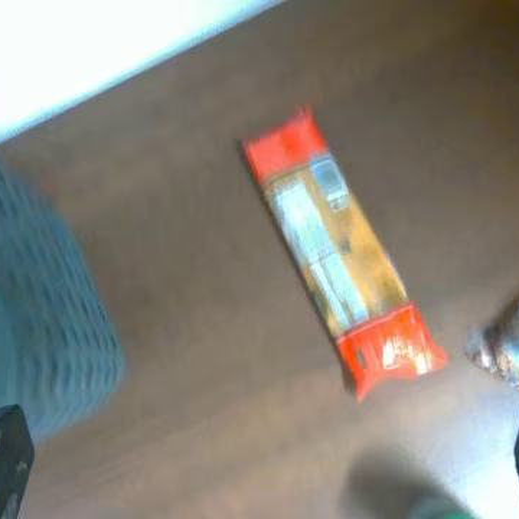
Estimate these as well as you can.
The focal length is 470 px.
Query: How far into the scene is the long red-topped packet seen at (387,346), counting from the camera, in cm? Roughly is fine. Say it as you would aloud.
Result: forty-five centimetres
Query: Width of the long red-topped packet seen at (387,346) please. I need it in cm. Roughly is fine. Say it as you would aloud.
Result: nine centimetres
